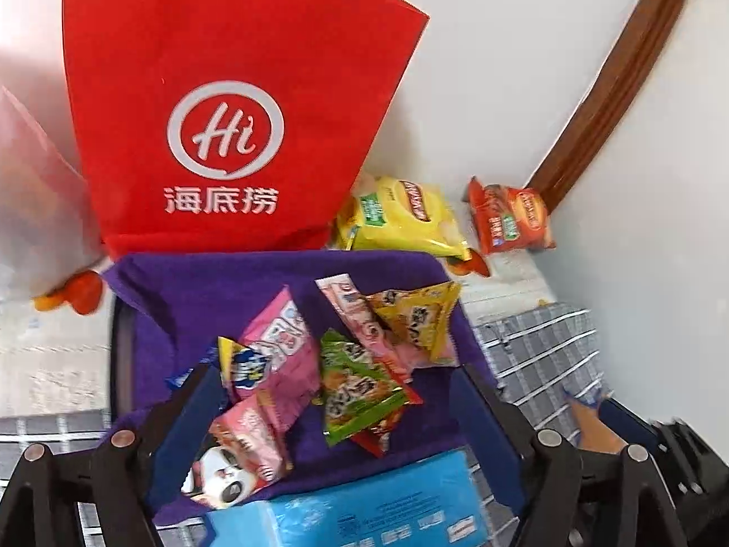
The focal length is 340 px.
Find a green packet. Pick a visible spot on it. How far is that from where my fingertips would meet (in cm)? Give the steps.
Where the fingertips would meet: pixel (335, 365), depth ~ 13.1 cm
Green packet: pixel (362, 394), depth ~ 24.7 cm
Forward = object depth - fingertip depth = 24.7 - 13.1 = 11.6 cm
Right of the fingertips ~ 2.0 cm
Down from the fingertips ~ 5.3 cm
Straight-line distance = sqrt(forward**2 + right**2 + down**2) = sqrt(11.6**2 + 2.0**2 + 5.3**2) = 12.9 cm
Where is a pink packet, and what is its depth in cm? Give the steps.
Pixel: (278, 333)
Edges: (247, 326), (318, 390)
Apparent size = sqrt((318 - 247)**2 + (390 - 326)**2) = 96 px
True size ~ 6.9 cm
Distance from the camera = focal length * true size / apparent size = 340 * 6.9 / 96 = 24.4 cm
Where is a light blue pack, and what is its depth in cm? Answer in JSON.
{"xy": [337, 545], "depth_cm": 17.0}
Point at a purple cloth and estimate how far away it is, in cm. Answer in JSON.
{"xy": [191, 298], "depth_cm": 30.0}
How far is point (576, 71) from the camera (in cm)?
38.3
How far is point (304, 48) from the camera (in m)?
0.179
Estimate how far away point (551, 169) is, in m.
0.541
